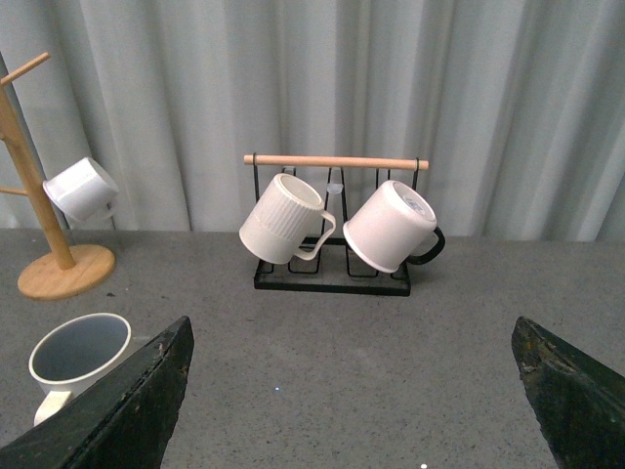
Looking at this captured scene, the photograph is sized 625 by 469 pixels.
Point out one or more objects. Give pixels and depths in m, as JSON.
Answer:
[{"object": "cup", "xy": [76, 353], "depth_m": 0.377}]

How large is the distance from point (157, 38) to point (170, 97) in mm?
84

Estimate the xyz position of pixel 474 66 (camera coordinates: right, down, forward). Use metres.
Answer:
(0.240, -0.257, 0.576)

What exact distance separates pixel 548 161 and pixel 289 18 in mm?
461

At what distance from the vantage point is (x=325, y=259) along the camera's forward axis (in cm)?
62.9

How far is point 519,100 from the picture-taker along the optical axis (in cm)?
60.8

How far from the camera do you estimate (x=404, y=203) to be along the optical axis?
464mm

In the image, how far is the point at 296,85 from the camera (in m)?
0.60

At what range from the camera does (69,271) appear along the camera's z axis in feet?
1.94

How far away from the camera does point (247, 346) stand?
47.1cm

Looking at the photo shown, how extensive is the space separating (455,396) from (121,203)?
24.04 inches

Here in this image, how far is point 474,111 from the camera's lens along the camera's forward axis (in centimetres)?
60.4

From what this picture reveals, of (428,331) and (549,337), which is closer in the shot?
(549,337)

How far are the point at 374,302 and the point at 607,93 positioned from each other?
0.47 m

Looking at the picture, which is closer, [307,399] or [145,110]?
[307,399]

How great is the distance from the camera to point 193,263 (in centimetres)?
62.4

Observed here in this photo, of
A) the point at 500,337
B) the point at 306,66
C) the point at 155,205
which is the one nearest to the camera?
the point at 500,337

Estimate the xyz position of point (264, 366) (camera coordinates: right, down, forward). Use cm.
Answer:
(-5.6, 14.6, 44.4)
